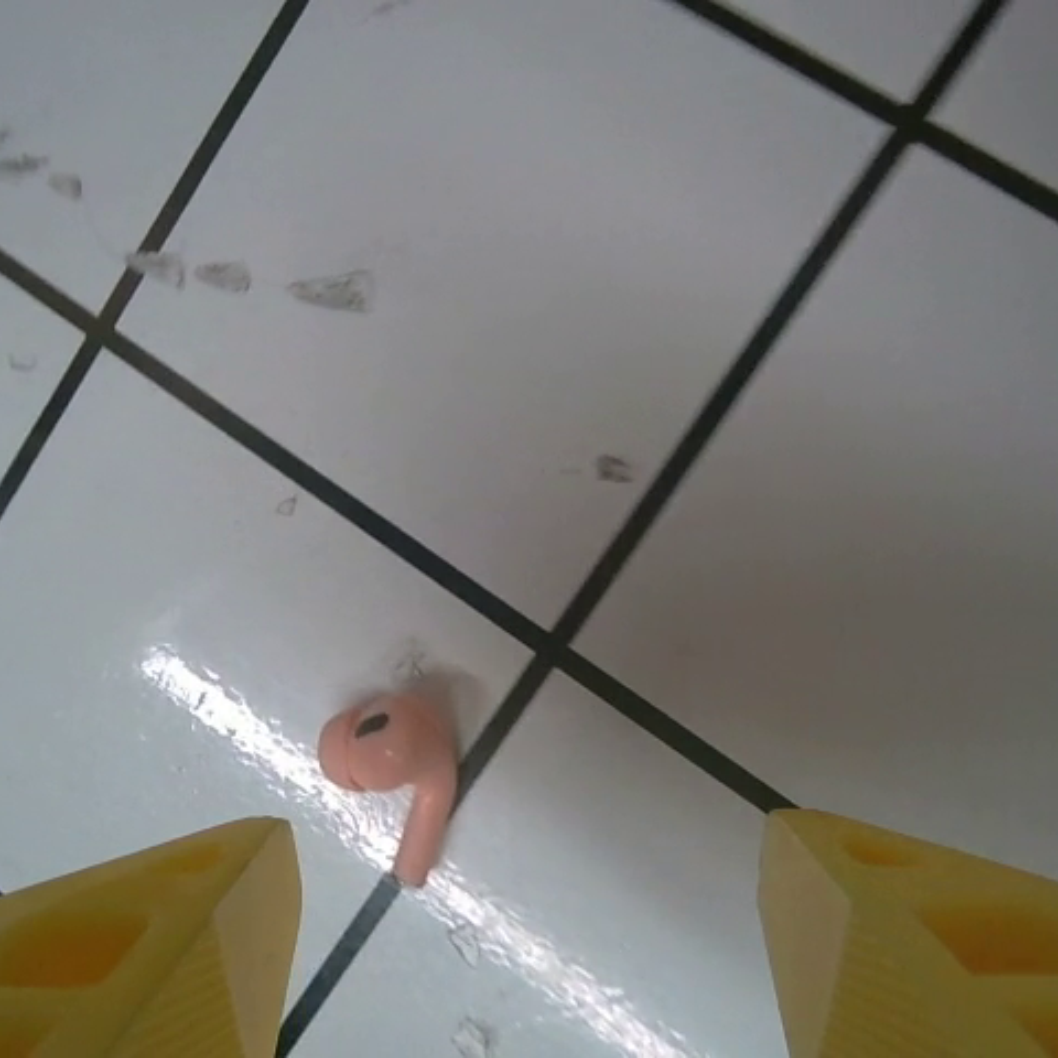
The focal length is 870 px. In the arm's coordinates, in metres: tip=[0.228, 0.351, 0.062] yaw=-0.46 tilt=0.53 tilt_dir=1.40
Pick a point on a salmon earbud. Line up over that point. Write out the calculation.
Salmon earbud: pixel (393, 739)
Where the gripper would land: (576, 758)
Offset right in the image: about -0.027 m
Offset up in the image: about 0.005 m
Image right, in the arm's axes = (cos(yaw), sin(yaw)) = (cos(-0.46), sin(-0.46)) = (0.896, -0.444)
Image up, in the arm's axes = (-sin(yaw), cos(yaw)) = (0.444, 0.896)
Move = offset right * image right + offset up * image up = -0.027 * (0.896, -0.444) + 0.005 * (0.444, 0.896) = (-0.022, 0.016) m
New position = tip + move = (0.228, 0.351) + (-0.022, 0.016) = (0.206, 0.367) m
Length of the move = sqrt((-0.022)^2 + 0.016^2) = 0.027 m
Already lined up (within 0.02 m)? 0.027 >= 0.02, so no
